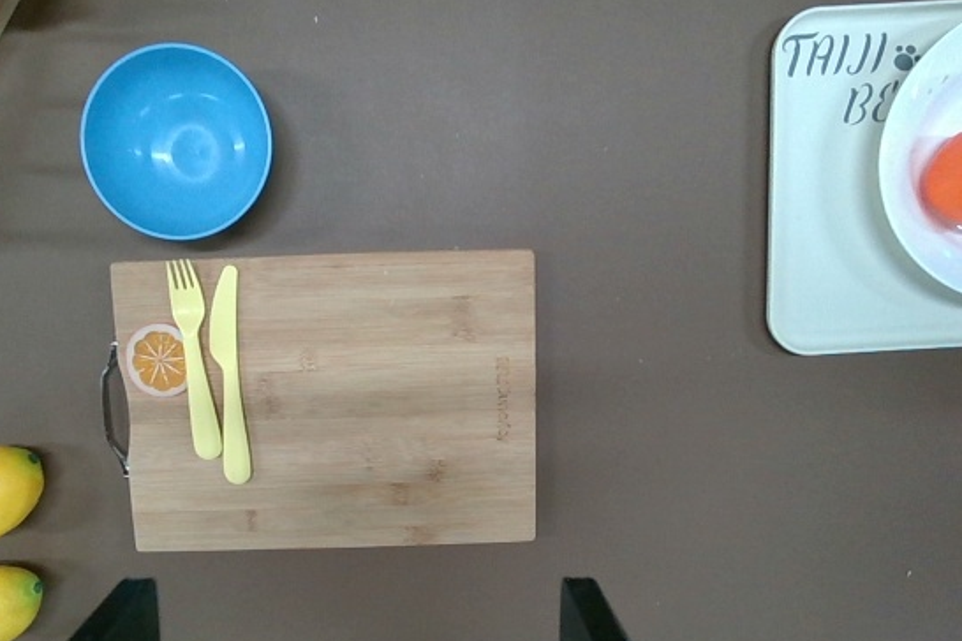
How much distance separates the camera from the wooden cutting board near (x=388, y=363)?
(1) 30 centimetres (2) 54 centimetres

2

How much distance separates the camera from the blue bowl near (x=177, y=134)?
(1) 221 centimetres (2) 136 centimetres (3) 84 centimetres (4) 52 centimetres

4

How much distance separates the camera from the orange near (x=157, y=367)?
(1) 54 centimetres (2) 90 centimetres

1

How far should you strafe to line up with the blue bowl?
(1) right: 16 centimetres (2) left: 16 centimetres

2

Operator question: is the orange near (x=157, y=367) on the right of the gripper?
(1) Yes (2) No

2

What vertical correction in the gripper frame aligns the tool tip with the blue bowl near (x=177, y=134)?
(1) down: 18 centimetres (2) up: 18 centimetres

2

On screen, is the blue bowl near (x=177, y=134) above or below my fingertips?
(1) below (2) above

2

